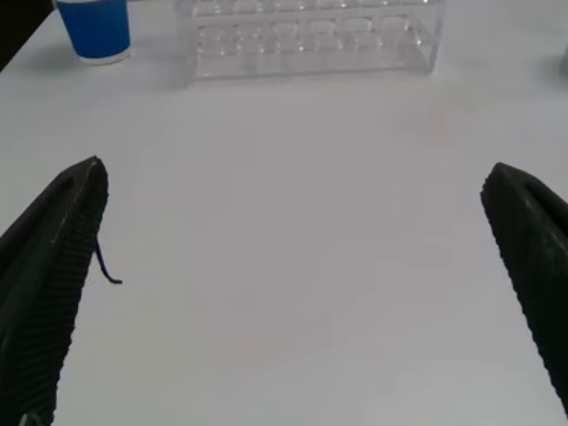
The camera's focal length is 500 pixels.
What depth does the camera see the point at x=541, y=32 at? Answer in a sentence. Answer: The point at x=541, y=32 is at a depth of 53.8 centimeters.
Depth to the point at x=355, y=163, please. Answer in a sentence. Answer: Along the camera's viewing axis, the point at x=355, y=163 is 37.1 centimeters out.
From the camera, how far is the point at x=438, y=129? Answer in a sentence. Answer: Measured from the camera, the point at x=438, y=129 is 40.4 centimeters away.
